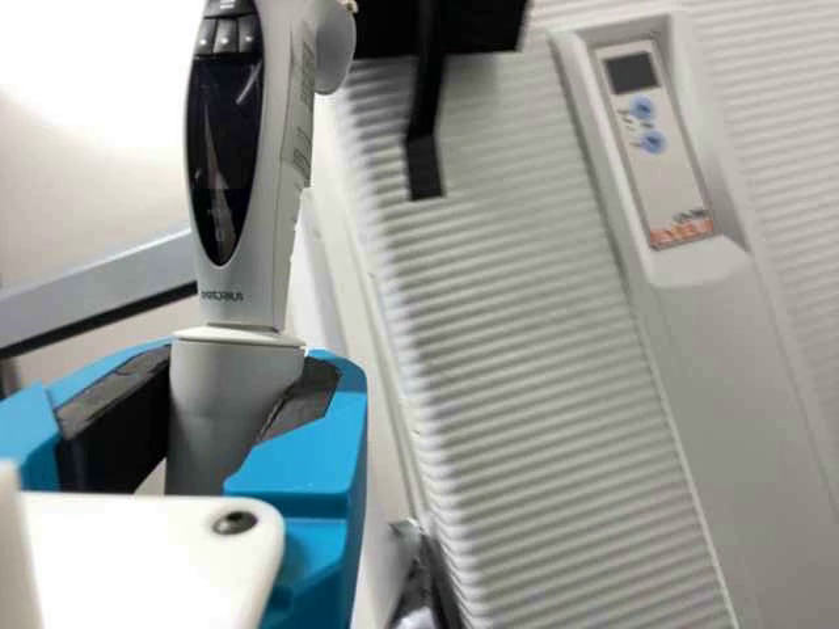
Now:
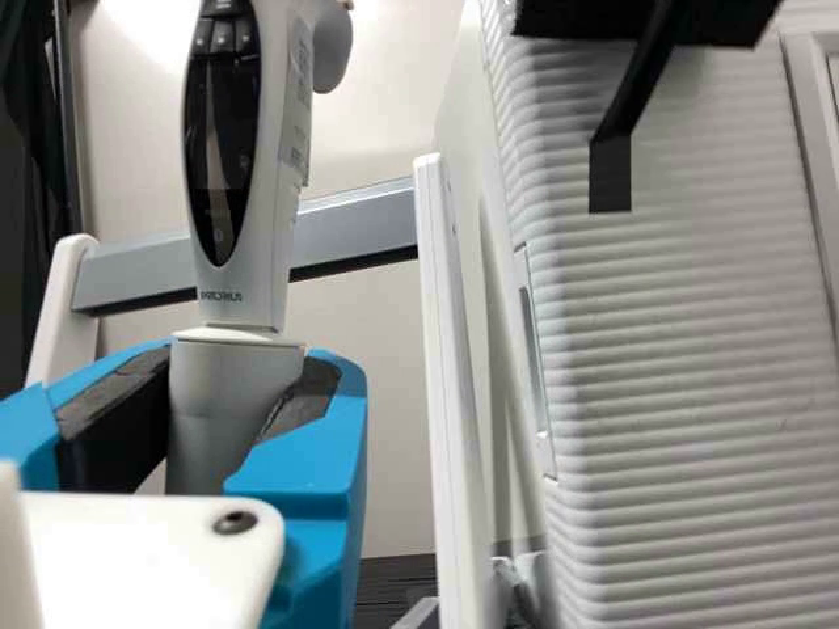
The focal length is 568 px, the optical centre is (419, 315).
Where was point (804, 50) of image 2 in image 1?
[569, 45]
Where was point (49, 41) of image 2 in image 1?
out of view
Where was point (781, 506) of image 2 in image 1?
[596, 423]
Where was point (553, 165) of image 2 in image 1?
[375, 164]
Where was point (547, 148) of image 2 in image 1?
[369, 151]
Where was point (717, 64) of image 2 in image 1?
[496, 65]
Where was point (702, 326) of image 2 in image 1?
[514, 285]
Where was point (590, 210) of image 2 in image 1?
[409, 199]
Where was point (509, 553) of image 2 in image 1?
[416, 518]
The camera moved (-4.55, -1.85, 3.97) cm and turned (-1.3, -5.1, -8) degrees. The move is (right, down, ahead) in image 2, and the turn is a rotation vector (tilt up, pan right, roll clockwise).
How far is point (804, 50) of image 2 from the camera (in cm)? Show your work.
Same point in image 1: (569, 45)
Lens distortion: small
Corrected for the turn = (569, 45) rotated by (1.3, 5.1, 8) degrees = (665, 48)
Shift in x = 665 - 804 = -139 px
Pixels from centre = 665 - 419 = 246 px
Depth = (focal length * move right - pixels from centre * move ahead) / shift = (568 * (-4.55) - 246 * 3.97) / (-139) = (-2584.4 - 976.62) / (-139) = -3561.02 / (-139) = 25.6 cm
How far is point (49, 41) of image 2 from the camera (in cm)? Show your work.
Same point in image 1: out of view, so can't triangulate
Depth: about 122.5 cm
